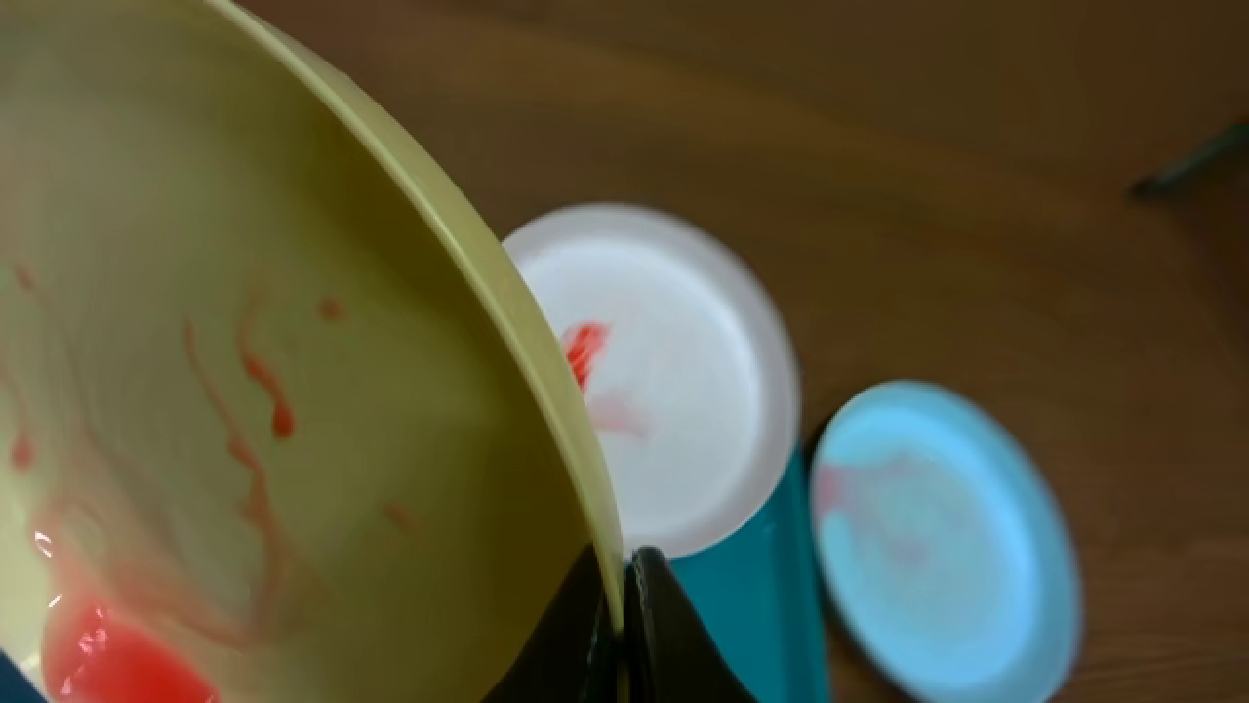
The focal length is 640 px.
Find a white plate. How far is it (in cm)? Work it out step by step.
Position in the image: (660, 313)
Edge pixels: (611, 205), (740, 524)
Size in the image = √((740 - 611)² + (524 - 205)²) = 344 px
Real size ≈ 19.2 cm
Distance = focal length × real size / size in the image = 640 × 19.2 / 344 = 35.7 cm
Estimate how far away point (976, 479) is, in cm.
41.2
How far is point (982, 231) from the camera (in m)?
0.57
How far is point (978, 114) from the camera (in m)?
0.60
